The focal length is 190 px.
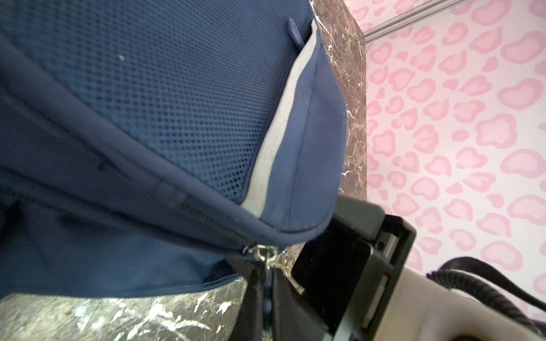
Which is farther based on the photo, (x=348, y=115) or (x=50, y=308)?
(x=348, y=115)

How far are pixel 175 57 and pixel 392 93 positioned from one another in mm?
816

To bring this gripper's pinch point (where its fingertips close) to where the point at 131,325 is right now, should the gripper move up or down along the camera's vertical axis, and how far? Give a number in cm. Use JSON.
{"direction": "down", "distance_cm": 7.7}

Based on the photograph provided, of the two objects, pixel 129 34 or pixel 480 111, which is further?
pixel 480 111

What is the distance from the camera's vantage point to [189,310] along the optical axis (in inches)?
8.10

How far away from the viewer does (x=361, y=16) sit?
63.8cm

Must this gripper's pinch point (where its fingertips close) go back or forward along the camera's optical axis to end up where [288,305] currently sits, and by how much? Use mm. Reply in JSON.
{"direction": "back", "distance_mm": 27}

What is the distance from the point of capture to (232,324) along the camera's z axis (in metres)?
0.245

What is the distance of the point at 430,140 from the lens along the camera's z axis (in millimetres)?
619

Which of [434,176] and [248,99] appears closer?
[248,99]

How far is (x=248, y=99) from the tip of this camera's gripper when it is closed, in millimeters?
85

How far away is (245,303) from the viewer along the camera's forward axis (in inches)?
2.72

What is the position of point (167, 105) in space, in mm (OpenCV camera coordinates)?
(-34, -21, 65)

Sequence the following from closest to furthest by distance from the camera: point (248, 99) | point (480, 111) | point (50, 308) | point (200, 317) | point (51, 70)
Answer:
point (51, 70) < point (248, 99) < point (50, 308) < point (200, 317) < point (480, 111)

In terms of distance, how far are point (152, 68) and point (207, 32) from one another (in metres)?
0.035

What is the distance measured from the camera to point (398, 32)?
2.196ft

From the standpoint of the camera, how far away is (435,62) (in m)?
0.608

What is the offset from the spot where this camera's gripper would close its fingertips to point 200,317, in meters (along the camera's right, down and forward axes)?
(-0.073, 0.104, 0.120)

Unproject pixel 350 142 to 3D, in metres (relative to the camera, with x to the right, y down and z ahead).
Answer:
(0.253, -0.077, 0.568)

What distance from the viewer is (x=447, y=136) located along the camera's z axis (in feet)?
1.943

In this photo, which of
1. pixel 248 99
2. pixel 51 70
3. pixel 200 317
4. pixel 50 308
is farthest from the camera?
pixel 200 317

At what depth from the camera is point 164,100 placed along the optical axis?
6.5cm

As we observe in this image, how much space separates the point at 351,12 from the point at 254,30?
707 mm

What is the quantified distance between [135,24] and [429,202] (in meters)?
0.814

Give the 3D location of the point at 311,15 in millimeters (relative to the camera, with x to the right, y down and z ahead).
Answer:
(45, -143, 189)

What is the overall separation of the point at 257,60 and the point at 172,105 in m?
0.065

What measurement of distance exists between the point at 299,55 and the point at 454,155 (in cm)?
70.5
